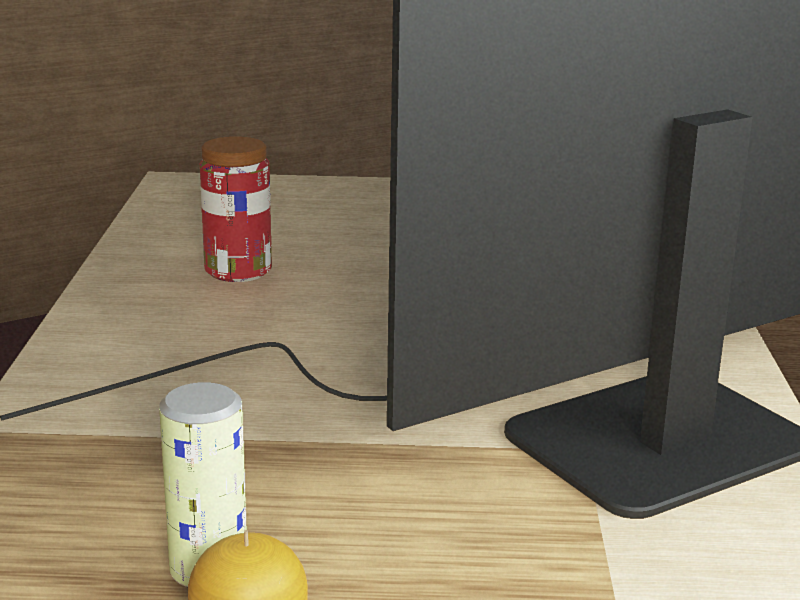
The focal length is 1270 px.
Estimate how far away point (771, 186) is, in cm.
101.2
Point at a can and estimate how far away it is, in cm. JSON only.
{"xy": [201, 471], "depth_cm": 81.1}
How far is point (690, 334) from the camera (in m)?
0.980
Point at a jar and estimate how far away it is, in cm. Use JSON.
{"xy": [236, 208], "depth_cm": 131.9}
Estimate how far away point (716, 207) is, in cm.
94.6
